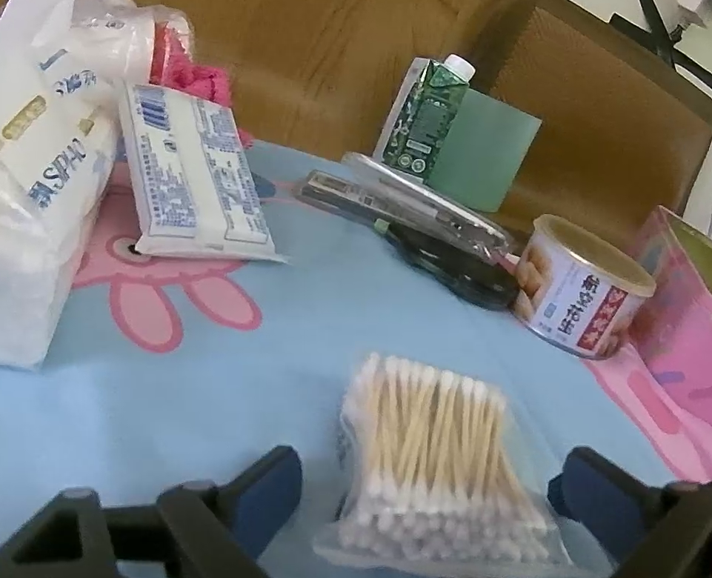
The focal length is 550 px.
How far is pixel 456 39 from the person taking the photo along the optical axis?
1.617 feet

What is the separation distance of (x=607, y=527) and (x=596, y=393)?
0.171 m

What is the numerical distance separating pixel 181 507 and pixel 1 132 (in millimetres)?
126

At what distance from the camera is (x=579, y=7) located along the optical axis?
1.591 ft

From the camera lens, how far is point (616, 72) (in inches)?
20.14

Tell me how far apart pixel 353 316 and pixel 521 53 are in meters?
0.375

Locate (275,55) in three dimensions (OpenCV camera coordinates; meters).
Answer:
(-0.077, -0.210, 0.468)

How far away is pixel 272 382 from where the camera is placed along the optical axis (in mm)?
194

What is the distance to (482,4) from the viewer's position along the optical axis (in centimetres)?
47.4

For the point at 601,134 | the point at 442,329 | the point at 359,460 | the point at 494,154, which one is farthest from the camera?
the point at 601,134

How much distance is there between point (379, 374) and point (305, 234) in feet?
0.499

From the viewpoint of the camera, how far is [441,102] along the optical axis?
17.77 inches

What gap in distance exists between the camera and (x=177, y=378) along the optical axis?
17.6 centimetres

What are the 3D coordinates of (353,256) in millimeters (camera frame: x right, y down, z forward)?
(-1, -18, 308)

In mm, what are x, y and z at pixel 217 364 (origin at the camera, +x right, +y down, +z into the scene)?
(-49, 26, 190)

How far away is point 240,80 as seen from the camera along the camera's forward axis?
471 mm

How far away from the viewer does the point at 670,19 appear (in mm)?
505

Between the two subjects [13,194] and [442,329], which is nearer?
[13,194]

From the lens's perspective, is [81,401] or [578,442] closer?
[81,401]

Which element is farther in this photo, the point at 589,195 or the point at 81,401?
the point at 589,195

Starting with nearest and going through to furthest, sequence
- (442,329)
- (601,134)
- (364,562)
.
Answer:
1. (364,562)
2. (442,329)
3. (601,134)

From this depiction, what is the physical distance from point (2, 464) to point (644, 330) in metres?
0.370

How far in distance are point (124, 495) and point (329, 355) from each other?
0.107m
